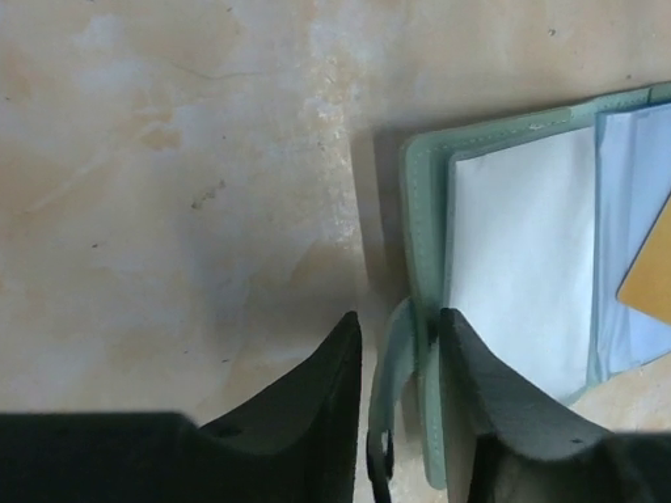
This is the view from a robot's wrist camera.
Depth-wise, of the surface at column 152, row 224 and the surface at column 479, row 425, the nearer is the surface at column 479, row 425.
Measured from the camera, the surface at column 568, row 208 is 0.170m away.
The surface at column 135, row 290 sits 0.131m from the camera.
